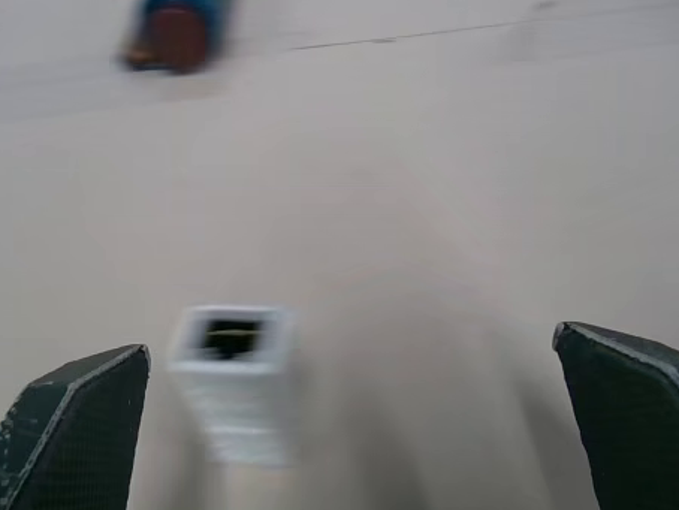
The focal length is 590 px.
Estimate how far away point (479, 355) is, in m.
0.131
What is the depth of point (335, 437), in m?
0.124
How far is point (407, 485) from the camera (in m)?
0.115
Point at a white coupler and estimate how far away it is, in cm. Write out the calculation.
Location: (234, 377)
Opposite edges: (178, 386), (289, 386)
Size in the image = 289 - 178 = 111 px
Actual size ≈ 2.0 cm
Depth = focal length · actual size / size in the image = 590 · 2.0 / 111 = 10.6 cm
